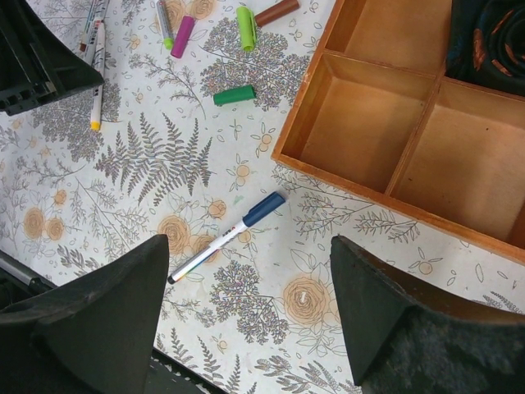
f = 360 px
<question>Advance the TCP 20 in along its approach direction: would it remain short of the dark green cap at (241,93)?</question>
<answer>no</answer>
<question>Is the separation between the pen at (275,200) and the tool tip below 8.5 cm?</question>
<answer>no</answer>
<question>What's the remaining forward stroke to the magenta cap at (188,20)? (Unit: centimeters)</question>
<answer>Estimated 29 cm.</answer>
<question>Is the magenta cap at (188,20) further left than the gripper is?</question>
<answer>yes</answer>
